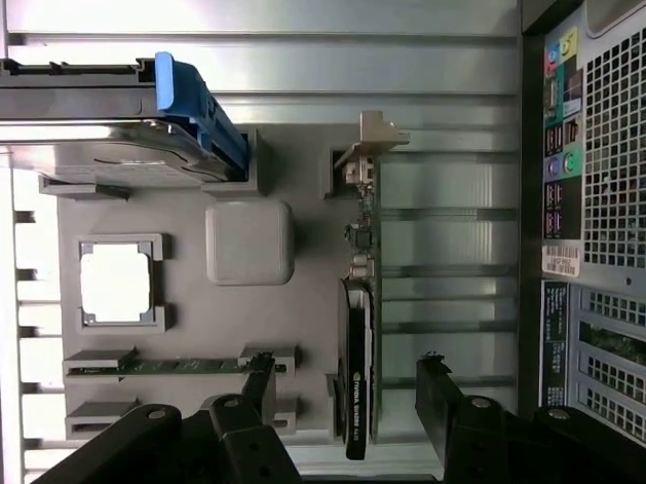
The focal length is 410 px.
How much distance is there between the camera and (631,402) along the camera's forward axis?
0.693ft

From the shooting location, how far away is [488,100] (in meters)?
0.276

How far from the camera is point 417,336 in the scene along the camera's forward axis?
11.09 inches

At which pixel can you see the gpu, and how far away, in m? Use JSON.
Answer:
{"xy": [358, 347], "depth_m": 0.200}

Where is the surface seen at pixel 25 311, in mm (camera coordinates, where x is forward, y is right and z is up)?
(278, -208, -49)

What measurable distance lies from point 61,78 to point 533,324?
0.283 meters

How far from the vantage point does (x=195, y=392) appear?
10.75 inches

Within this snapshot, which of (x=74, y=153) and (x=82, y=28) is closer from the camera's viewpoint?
(x=74, y=153)

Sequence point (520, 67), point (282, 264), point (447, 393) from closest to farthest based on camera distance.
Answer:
point (447, 393), point (282, 264), point (520, 67)

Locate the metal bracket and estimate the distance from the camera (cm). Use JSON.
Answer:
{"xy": [371, 141], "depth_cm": 15.5}

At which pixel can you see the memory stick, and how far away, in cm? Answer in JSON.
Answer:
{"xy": [169, 364], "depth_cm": 26.3}

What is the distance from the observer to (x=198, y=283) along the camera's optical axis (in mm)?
272

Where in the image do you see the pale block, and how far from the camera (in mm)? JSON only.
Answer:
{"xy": [250, 242], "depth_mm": 134}

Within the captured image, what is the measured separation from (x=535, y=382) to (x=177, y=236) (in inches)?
10.25

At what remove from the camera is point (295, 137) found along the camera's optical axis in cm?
27.4

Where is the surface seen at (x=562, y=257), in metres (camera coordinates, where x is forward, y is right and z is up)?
(0.244, 0.146, -0.009)

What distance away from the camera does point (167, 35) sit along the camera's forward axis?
27.5 centimetres

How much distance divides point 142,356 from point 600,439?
0.862 feet

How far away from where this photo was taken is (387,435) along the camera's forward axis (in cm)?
28.3

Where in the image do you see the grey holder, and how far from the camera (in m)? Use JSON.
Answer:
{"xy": [191, 314], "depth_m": 0.273}

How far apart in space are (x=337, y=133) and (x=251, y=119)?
0.195 feet

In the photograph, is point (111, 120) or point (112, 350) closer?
point (111, 120)
